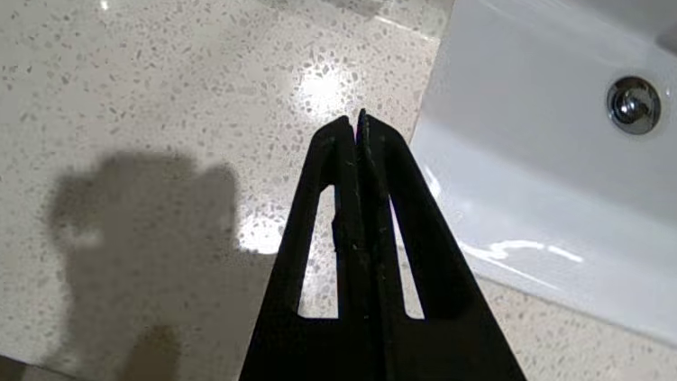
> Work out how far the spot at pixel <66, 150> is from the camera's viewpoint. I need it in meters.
0.329 m.
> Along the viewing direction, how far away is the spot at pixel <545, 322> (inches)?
15.1 in.
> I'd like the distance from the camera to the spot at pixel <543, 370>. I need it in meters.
0.381 m.
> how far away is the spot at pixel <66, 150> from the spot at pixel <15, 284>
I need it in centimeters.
7.9 cm.
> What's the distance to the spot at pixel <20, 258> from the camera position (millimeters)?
320 mm.
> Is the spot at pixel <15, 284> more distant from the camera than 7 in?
Yes.
